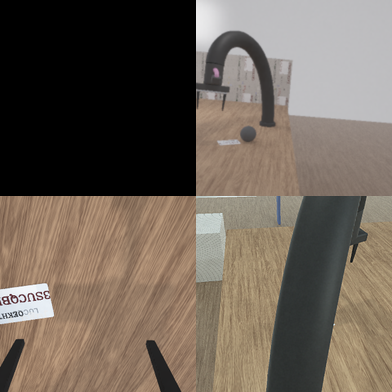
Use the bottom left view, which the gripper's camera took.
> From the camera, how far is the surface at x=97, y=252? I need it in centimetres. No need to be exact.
26
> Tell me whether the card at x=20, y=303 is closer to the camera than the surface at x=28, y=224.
no
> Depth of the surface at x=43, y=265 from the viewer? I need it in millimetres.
257
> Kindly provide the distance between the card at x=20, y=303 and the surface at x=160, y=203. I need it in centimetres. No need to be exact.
23
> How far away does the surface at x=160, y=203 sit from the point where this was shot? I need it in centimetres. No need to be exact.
24
